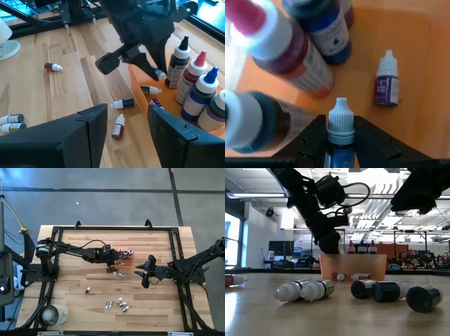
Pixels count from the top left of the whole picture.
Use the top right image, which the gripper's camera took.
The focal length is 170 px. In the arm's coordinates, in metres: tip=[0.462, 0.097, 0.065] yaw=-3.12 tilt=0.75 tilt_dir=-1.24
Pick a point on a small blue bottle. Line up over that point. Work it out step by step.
Small blue bottle: pixel (340, 140)
Going straight down, the gripper lands at: (343, 124)
Gap right in the picture ≈ 0.002 m
Gap up in the picture ≈ -0.011 m
Picture right, in the arm's axes = (cos(yaw), sin(yaw)) = (cos(-3.12), sin(-3.12)) = (-1.000, -0.022)
Picture up, in the arm's axes = (-sin(yaw), cos(yaw)) = (0.022, -1.000)
Move = gap right × picture right + gap up × picture up = 0.002 × (-1.000, -0.022) + (-0.011) × (0.022, -1.000) = (-0.002, 0.011) m
Target = tip + move = (0.462, 0.097) + (-0.002, 0.011) = (0.460, 0.108) m
Length of the move = √((-0.002)² + 0.011²) = 0.011 m
Lined up before the move (within 0.02 m)? 0.011 < 0.02, so yes
